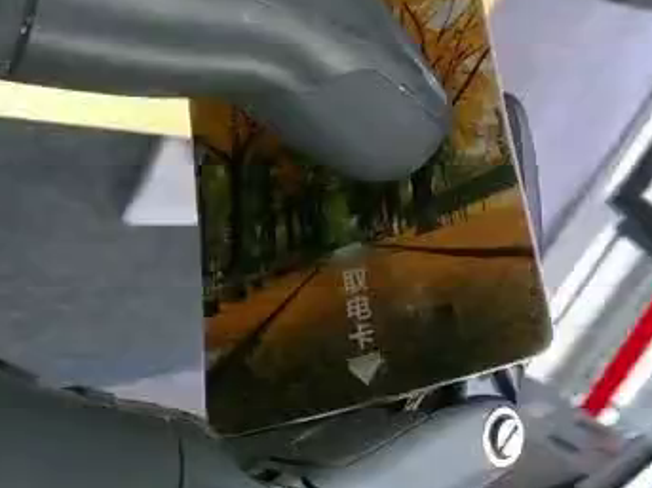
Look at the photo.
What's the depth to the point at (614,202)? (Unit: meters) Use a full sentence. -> From the viewpoint of this photo, the point at (614,202) is 3.29 m away.
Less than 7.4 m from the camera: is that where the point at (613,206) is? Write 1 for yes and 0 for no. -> 1
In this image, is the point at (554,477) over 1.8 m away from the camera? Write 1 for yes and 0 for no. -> 0
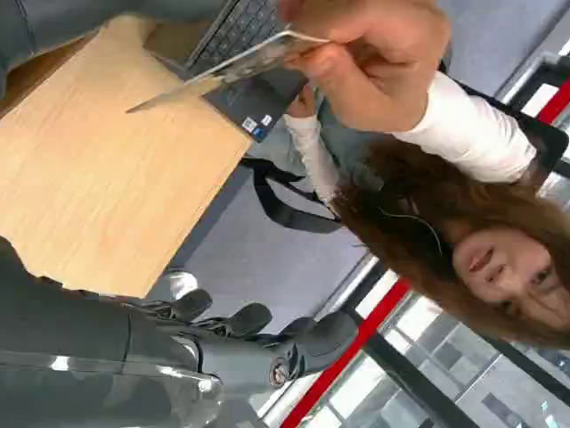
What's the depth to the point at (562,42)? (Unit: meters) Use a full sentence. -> From the viewpoint of this photo, the point at (562,42) is 2.81 m away.
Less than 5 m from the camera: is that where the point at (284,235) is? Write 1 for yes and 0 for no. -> 1
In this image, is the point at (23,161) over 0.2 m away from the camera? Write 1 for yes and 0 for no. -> 1
